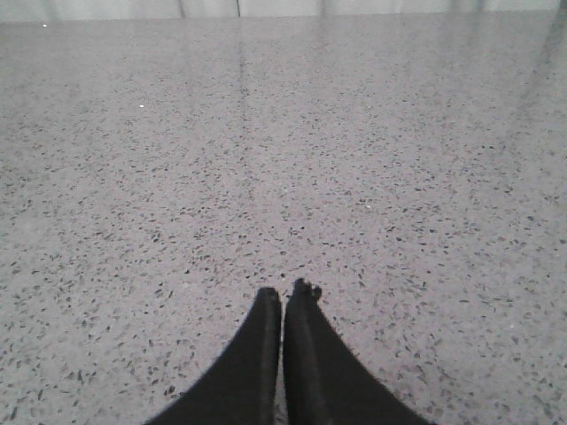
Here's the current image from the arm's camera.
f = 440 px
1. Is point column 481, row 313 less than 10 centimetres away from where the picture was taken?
no
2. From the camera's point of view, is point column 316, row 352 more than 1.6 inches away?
yes
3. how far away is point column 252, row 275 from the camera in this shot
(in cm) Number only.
18.5
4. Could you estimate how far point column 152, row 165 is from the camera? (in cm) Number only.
26.4
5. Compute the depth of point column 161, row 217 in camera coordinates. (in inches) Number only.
8.7
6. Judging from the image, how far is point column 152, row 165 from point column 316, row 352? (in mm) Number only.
207
